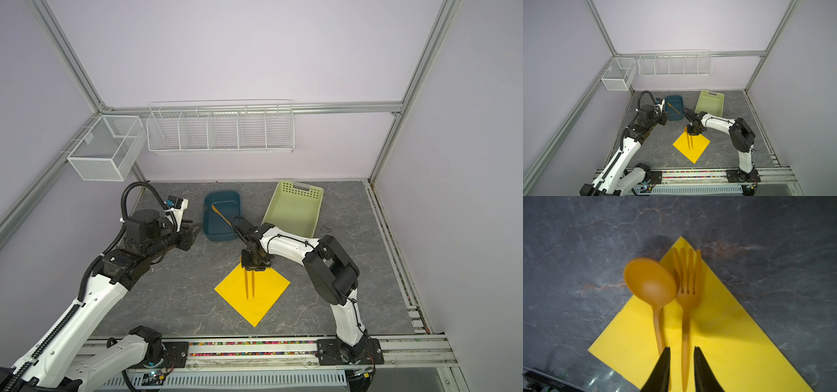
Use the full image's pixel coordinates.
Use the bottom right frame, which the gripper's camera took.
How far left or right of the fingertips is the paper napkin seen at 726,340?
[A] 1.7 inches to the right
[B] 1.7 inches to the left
[A]
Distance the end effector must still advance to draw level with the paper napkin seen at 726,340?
0.4 inches
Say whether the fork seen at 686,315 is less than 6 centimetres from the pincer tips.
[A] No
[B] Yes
[B]
